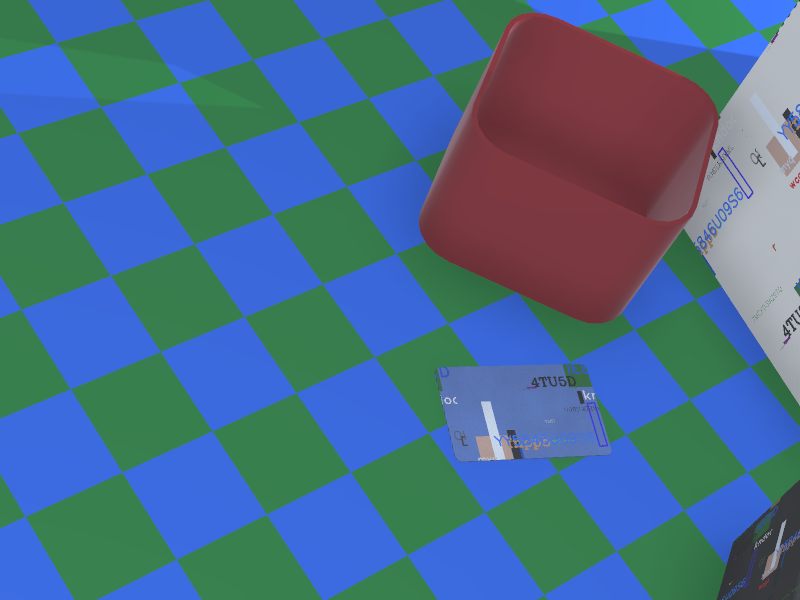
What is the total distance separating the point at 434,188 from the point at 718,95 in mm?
246

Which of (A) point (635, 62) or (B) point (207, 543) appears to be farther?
(A) point (635, 62)

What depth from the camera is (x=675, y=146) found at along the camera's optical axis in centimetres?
84.8

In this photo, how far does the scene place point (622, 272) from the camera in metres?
0.786

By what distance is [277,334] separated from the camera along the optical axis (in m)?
0.761

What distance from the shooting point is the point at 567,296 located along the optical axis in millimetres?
811

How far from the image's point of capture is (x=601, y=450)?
778mm

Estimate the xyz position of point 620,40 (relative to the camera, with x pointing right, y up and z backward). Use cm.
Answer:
(13.9, 16.3, -96.1)

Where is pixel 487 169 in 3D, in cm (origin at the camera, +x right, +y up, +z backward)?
(4.4, 6.5, -76.1)

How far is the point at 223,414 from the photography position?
0.727 metres

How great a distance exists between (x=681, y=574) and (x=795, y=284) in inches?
6.79

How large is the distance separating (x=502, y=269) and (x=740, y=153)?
14.6cm

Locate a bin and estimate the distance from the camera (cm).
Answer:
[583,140], 87.4 cm

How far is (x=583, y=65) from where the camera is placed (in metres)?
0.834

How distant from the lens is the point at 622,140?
865 millimetres

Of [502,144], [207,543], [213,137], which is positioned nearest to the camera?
[207,543]

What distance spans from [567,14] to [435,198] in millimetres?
218

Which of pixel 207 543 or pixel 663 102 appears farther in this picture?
pixel 663 102
